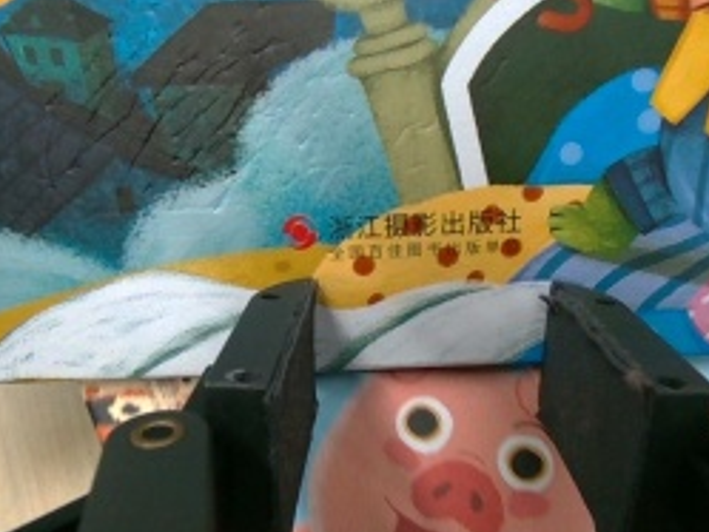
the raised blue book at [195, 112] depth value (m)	0.092
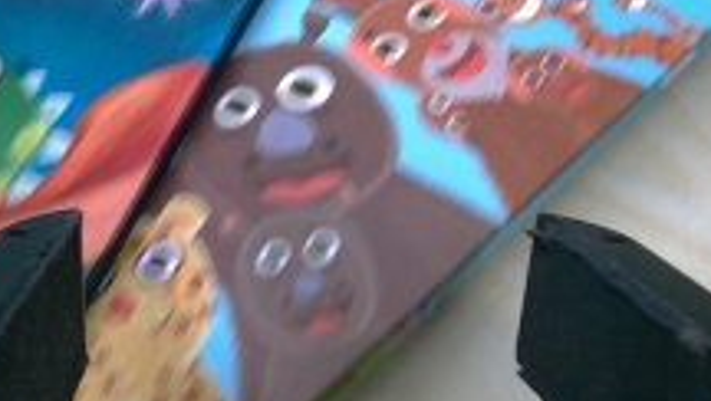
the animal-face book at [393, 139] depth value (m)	0.155
